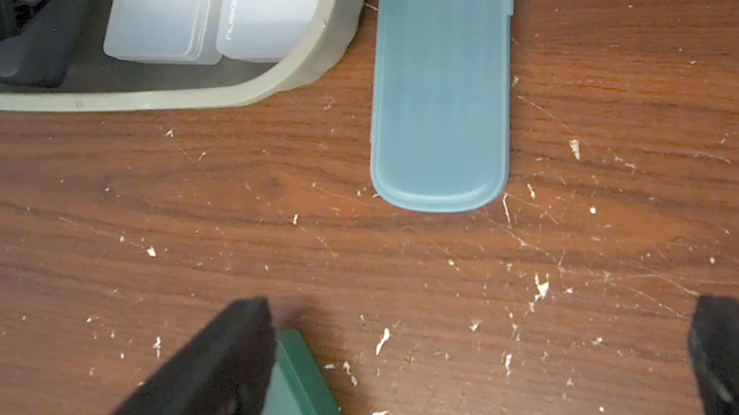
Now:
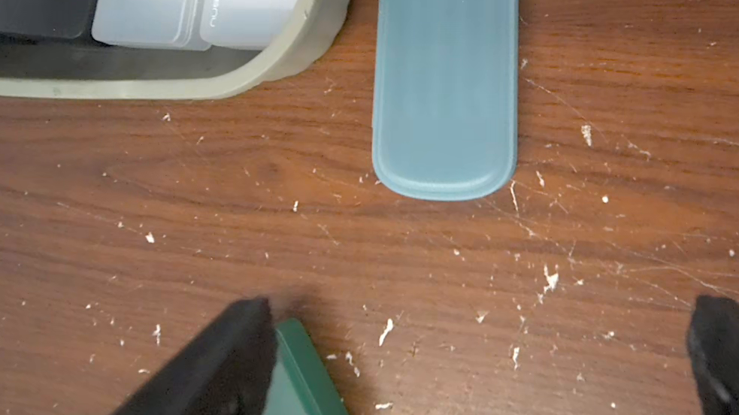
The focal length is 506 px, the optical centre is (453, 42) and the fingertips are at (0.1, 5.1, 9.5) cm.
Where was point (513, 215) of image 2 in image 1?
[505, 226]
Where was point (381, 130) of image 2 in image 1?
[379, 144]
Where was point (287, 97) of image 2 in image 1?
[288, 113]
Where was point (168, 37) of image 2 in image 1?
[180, 52]
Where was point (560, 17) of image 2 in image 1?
[549, 37]
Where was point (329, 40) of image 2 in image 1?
[342, 51]
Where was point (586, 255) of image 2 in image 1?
[575, 264]
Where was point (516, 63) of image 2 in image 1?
[509, 80]
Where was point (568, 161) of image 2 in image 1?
[558, 174]
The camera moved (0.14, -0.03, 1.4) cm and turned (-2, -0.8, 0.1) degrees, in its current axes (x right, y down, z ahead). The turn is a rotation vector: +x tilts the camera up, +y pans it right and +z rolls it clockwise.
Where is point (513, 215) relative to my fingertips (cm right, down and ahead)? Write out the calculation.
Same point in image 1: (505, 226)
Lens distortion: small
Corrected for the turn = (505, 226) rotated by (2, 0.8, -0.1) degrees = (512, 206)
Parallax in y = 206 - 215 = -9 px, too small to triangulate
Estimated depth ≈ 25.5 cm
Right of the camera ≈ 3.0 cm
Down from the camera ≈ 8.2 cm
Offset = (right, down, depth) - fingertips = (3.0, 8.2, 25.5) - (0.1, 5.1, 9.5) = (2.9, 3.1, 16.0) cm
Between the fingers? no
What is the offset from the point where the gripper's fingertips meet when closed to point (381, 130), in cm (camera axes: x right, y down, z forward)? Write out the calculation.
Same point in image 1: (379, 144)
Lens distortion: small
Corrected for the turn = (379, 144) rotated by (2, 0.8, -0.1) degrees = (387, 126)
Parallax in x = 387 - 381 = 6 px, too small to triangulate
Estimated depth ≈ 25.7 cm
Right of the camera ≈ -3.6 cm
Down from the camera ≈ 4.2 cm
Offset = (right, down, depth) - fingertips = (-3.6, 4.2, 25.7) - (0.1, 5.1, 9.5) = (-3.7, -0.9, 16.2) cm
Between the fingers? no
